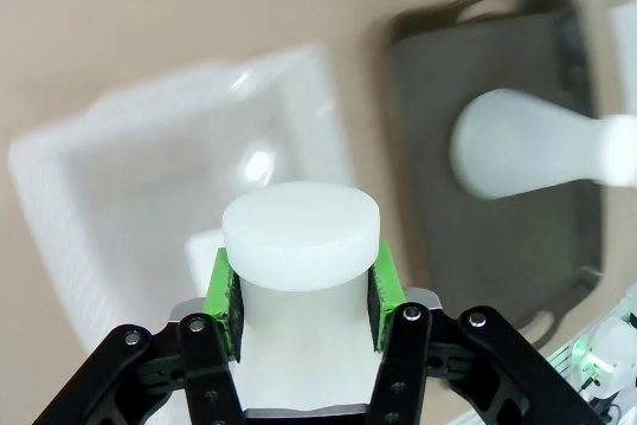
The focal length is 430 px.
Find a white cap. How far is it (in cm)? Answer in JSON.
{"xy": [301, 234], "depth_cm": 12.4}
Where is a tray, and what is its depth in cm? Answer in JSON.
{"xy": [521, 255], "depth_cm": 43.8}
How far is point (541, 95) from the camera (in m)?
0.43
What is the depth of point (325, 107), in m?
0.37
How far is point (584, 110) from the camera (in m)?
0.43
